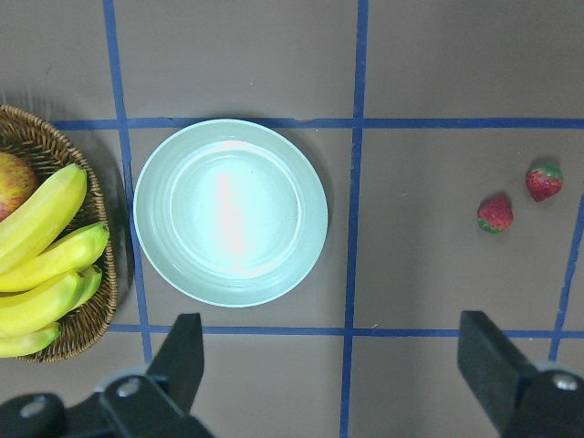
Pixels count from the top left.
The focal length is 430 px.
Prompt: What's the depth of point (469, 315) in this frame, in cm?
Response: around 14.0 cm

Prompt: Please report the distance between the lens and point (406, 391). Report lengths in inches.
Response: around 20.3 in

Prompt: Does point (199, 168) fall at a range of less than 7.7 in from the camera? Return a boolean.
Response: false

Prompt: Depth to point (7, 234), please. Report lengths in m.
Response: around 0.378 m

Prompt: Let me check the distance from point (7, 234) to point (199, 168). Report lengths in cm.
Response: around 17.9 cm

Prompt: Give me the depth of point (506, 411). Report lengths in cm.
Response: around 10.7 cm

